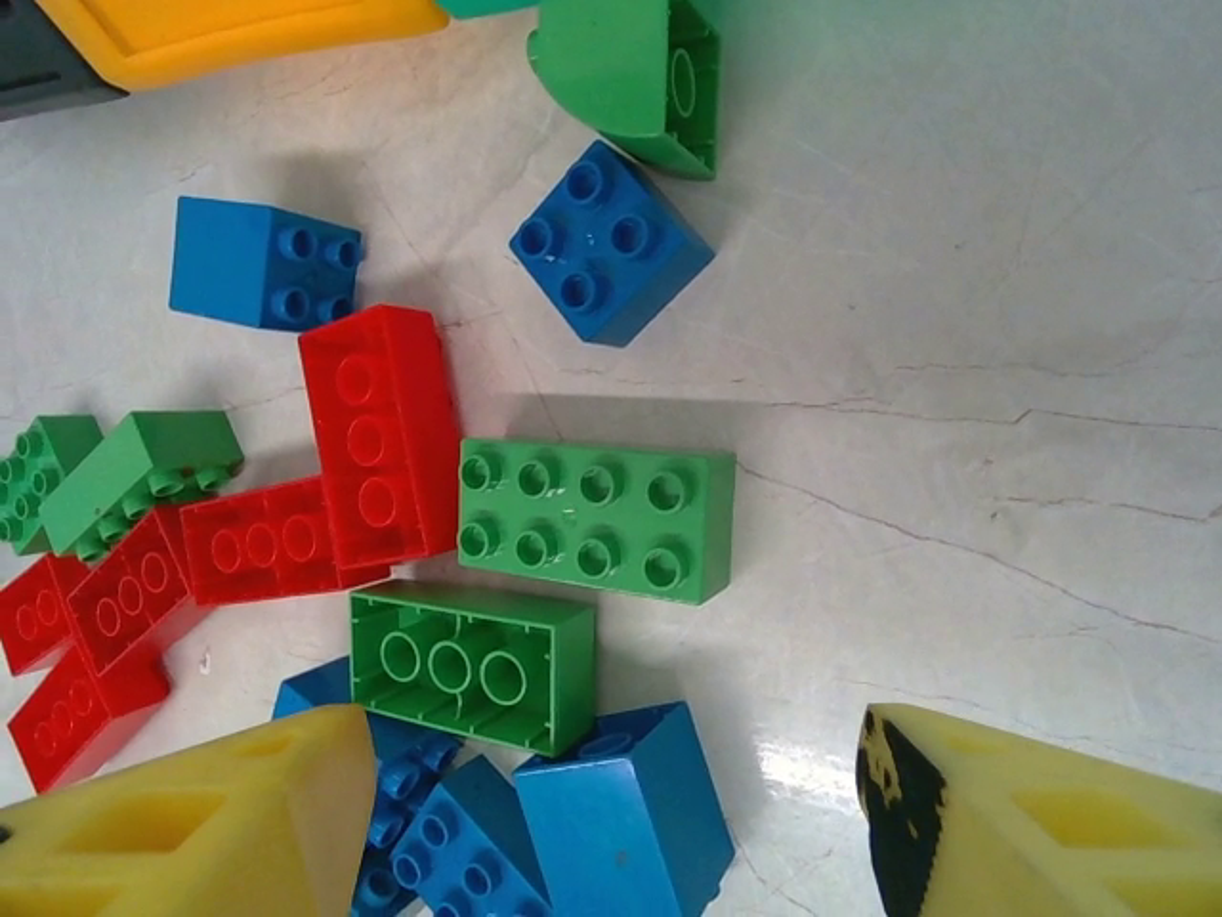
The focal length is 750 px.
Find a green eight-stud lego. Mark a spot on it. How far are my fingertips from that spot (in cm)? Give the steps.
Where the fingertips would meet: pixel (614, 744), depth ≈ 9.3 cm
Green eight-stud lego: pixel (594, 520), depth ≈ 16.7 cm
Ahead = object depth − fingertip depth = 16.7 − 9.3 = 7.4 cm
Right of the fingertips ≈ -0.3 cm
Down from the fingertips ≈ -2.2 cm
Distance = √(ahead² + right² + down²) = √(7.4² + (-0.3)² + (-2.2)²) = 7.7 cm
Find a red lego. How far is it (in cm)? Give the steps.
Pixel: (382, 434)
Opposite edges: (366, 307), (408, 560)
Size in the image = √((408 − 366)² + (560 − 307)²) = 256 px
Actual size ≈ 6.4 cm
Distance from the camera = focal length × actual size / size in the image = 750 × 6.4 / 256 = 18.8 cm
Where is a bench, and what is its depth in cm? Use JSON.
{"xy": [993, 383], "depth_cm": 14.6}
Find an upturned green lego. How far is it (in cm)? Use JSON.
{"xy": [470, 665], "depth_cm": 18.1}
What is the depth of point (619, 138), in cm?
14.8
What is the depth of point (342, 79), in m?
0.218
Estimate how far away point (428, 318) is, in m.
0.199
